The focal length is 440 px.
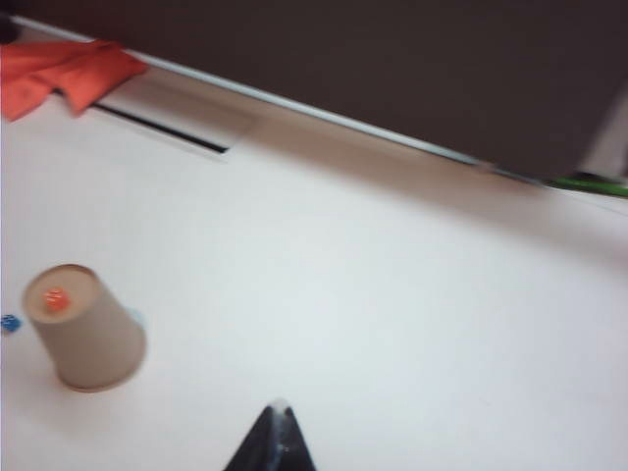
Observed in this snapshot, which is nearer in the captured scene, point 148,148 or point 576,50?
point 576,50

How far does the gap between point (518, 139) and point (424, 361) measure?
0.297 metres

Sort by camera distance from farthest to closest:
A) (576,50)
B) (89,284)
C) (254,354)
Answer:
1. (576,50)
2. (254,354)
3. (89,284)

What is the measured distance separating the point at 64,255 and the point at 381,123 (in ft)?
1.348

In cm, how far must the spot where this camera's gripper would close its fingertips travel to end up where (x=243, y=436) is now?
29.5

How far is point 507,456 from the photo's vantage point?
1.178ft

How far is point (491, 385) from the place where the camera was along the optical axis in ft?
1.306

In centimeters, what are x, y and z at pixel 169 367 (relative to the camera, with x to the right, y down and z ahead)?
(-13.2, 11.7, 39.3)

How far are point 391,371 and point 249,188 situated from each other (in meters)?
0.275

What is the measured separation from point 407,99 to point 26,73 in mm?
558

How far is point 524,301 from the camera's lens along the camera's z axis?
459 millimetres

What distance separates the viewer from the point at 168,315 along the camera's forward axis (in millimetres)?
426

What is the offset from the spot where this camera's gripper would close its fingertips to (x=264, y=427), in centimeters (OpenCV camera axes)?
(-0.2, 0.1, -0.7)

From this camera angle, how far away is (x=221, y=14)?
1.914ft

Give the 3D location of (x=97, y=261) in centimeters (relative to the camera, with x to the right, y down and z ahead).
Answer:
(-22.9, 2.8, 46.3)

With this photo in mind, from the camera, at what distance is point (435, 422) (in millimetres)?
374

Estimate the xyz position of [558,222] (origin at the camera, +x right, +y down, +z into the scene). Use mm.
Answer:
(287, -14, 539)

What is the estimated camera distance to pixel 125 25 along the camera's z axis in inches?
26.35

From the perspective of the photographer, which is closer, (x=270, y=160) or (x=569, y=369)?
(x=569, y=369)

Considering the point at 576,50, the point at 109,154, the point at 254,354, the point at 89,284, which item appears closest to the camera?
the point at 89,284

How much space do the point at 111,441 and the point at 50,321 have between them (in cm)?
10.9

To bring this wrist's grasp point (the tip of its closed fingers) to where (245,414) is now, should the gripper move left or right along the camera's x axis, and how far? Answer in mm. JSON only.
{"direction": "left", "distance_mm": 52}

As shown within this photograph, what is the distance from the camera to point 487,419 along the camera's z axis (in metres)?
0.378

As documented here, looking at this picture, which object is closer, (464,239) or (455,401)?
(455,401)

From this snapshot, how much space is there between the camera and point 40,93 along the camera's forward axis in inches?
25.11

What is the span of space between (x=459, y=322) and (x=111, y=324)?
314 mm

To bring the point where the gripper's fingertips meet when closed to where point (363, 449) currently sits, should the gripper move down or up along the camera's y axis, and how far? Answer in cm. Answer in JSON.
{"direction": "down", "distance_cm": 13.4}
